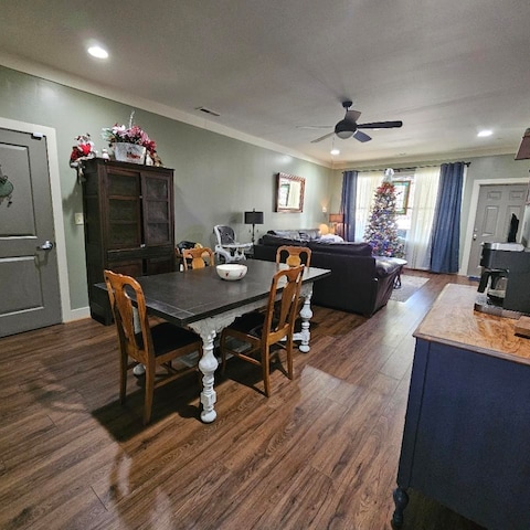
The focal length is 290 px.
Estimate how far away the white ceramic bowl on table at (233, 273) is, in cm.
221.5
